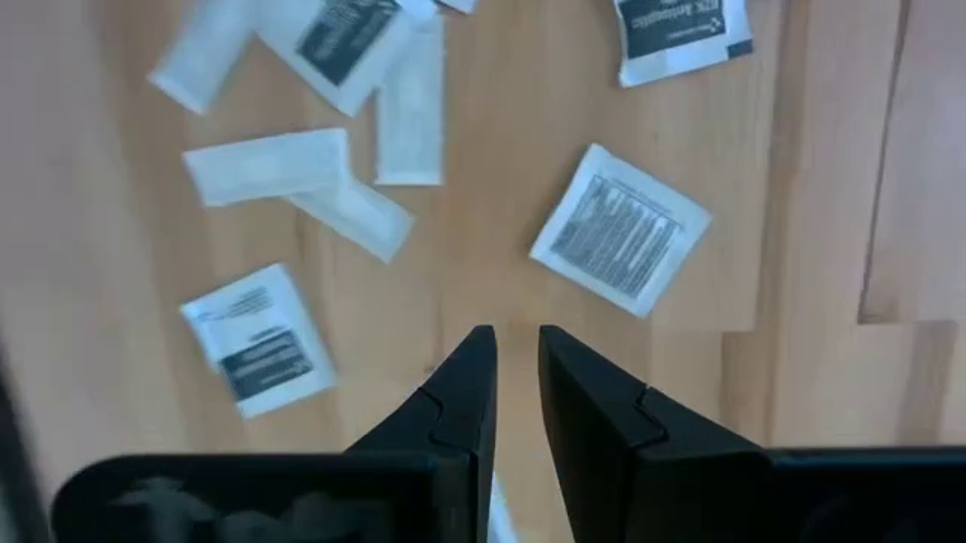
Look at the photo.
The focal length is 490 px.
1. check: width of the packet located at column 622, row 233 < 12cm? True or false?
True
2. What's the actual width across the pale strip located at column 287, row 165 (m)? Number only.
0.021
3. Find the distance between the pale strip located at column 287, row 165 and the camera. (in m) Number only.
0.188
